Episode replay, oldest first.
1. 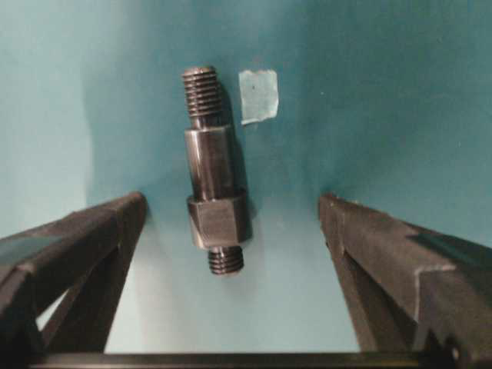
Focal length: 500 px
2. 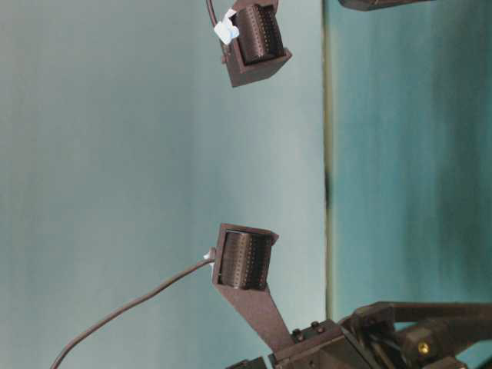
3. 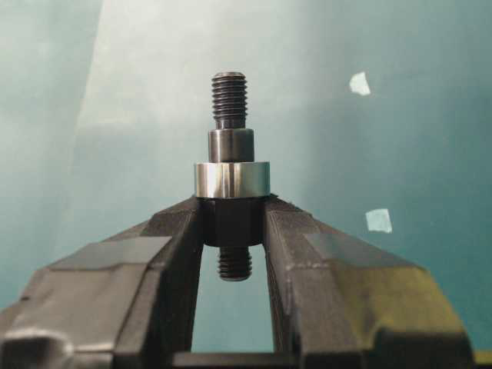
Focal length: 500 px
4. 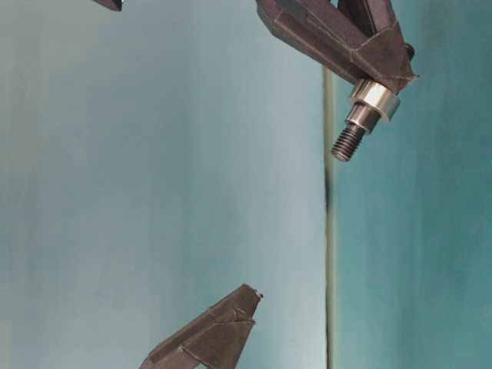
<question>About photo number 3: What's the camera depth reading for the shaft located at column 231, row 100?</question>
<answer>6.1 inches</answer>
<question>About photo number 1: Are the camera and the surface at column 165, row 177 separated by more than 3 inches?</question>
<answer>Yes</answer>
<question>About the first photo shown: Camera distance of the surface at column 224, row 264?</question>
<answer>6.3 inches</answer>
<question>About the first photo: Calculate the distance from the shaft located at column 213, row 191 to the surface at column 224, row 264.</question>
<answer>1.0 inches</answer>
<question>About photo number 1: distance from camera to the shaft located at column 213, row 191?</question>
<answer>5.9 inches</answer>
